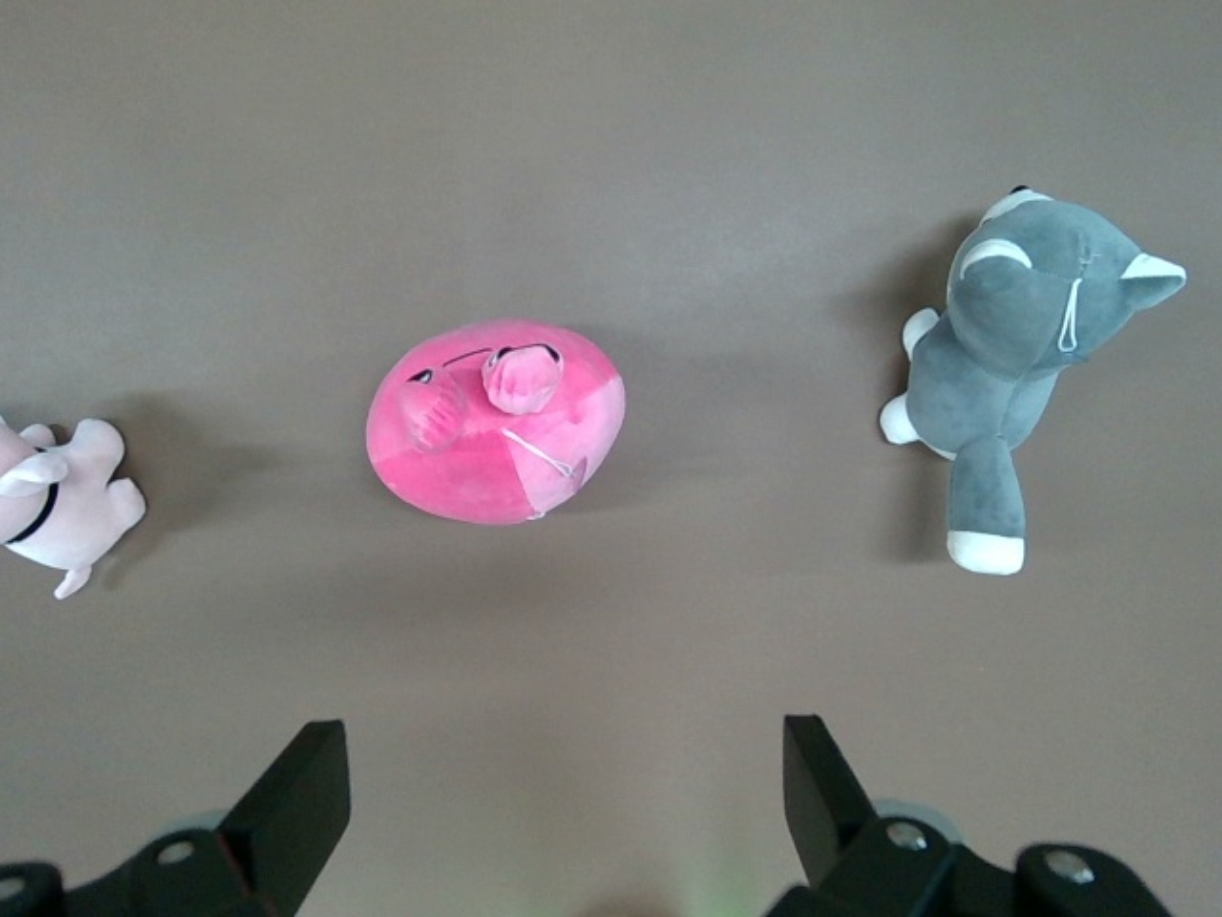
Q: Edge to edge, how wide is the toy seen at x=499, y=415?
A: About 0.181 m
Q: distance camera the toy seen at x=499, y=415
A: About 0.471 m
